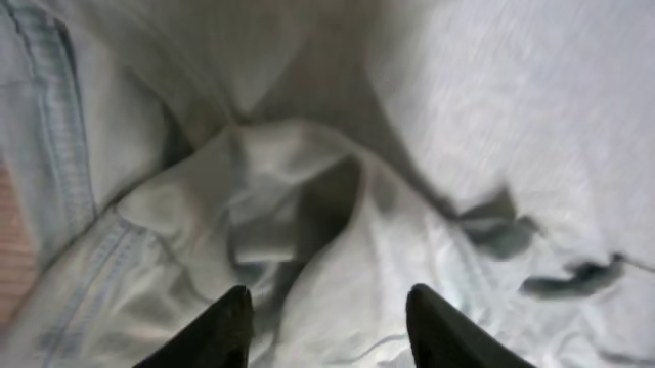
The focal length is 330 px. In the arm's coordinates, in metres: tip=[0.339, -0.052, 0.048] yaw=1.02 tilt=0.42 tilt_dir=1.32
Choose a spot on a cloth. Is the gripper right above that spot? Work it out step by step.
Cloth: pixel (355, 110)
Spot straight below the gripper: (274, 218)
Gap right in the image: about 0.038 m
Gap up in the image: about 0.045 m
Image right, in the arm's axes = (cos(yaw), sin(yaw)) = (cos(1.02), sin(1.02)) = (0.523, 0.852)
Image up, in the arm's axes = (-sin(yaw), cos(yaw)) = (-0.852, 0.523)
Move = gap right * image right + gap up * image up = 0.038 * (0.523, 0.852) + 0.045 * (-0.852, 0.523) = (-0.018, 0.056) m
Target = tip + move = (0.339, -0.052) + (-0.018, 0.056) = (0.321, 0.004) m
Length of the move = sqrt((-0.018)^2 + 0.056^2) = 0.059 m
Lined up (within 0.02 m)? 0.059 >= 0.02, so no
